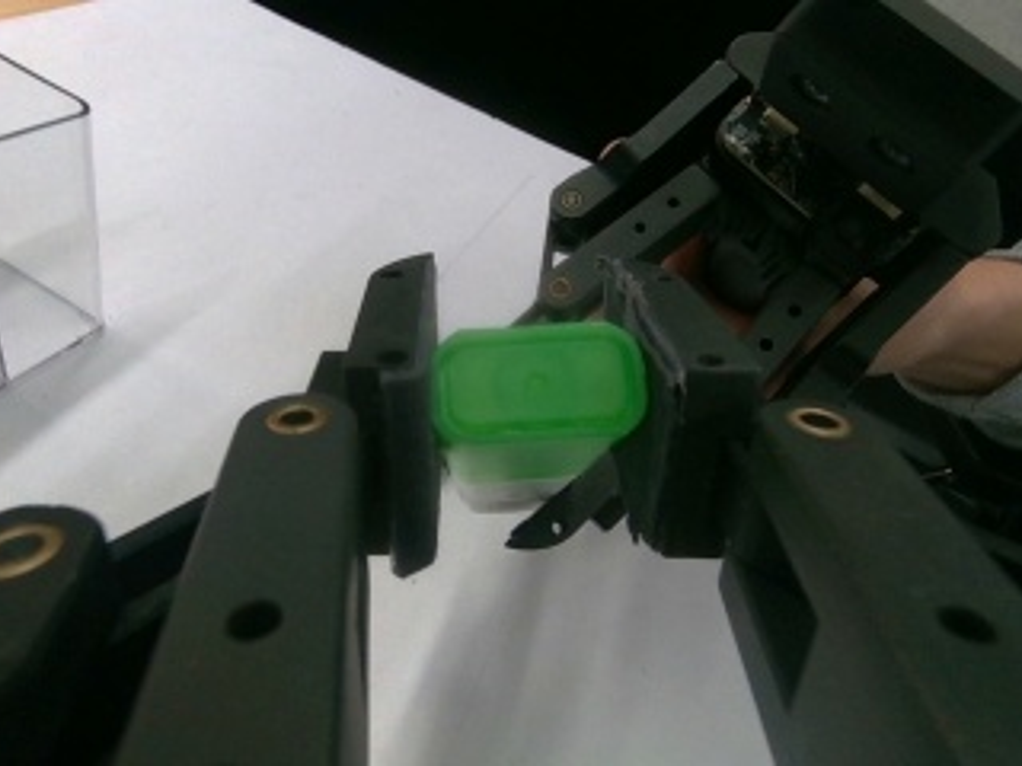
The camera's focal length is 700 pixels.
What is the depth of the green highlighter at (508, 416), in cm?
8.9
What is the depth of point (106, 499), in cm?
20.9
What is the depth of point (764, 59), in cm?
16.5
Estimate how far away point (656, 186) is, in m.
0.172
